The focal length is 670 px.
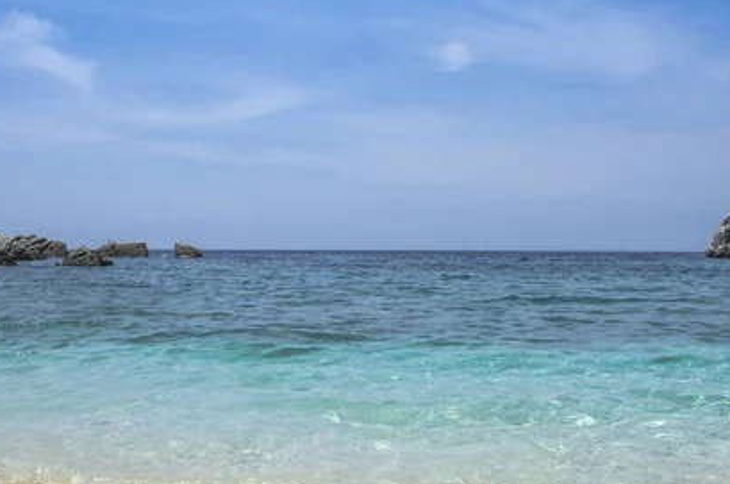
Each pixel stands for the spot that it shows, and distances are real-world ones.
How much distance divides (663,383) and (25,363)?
11147mm

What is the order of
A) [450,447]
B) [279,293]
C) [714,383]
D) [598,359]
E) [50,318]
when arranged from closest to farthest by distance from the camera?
[450,447]
[714,383]
[598,359]
[50,318]
[279,293]

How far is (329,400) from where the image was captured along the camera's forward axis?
370 inches

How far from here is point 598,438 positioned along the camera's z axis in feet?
24.3

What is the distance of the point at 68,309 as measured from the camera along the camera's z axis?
2209 centimetres

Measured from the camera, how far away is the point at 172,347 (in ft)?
47.0

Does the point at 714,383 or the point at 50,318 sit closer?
the point at 714,383

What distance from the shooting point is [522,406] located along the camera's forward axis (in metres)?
8.90

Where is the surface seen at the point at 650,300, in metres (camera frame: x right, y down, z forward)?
(10.63, 2.21, 24.23)

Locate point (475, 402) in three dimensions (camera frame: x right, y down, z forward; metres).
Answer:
(1.55, 2.25, 9.18)

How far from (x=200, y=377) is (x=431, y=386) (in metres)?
3.86

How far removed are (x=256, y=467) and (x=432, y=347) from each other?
763 cm

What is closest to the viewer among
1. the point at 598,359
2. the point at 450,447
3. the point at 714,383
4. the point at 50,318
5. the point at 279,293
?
the point at 450,447

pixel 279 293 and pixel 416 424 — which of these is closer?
pixel 416 424

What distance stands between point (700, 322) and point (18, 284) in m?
32.5

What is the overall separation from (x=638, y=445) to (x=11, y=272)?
51.3m

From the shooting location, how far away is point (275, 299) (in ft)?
84.4

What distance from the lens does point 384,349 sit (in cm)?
1371

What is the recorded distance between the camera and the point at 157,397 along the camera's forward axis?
9.74 meters

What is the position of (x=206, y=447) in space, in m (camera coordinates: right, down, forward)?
(-1.74, 2.27, 7.35)

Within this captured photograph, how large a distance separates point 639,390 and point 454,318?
925cm

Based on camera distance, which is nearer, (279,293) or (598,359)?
(598,359)

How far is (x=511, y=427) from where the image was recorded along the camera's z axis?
7875 mm
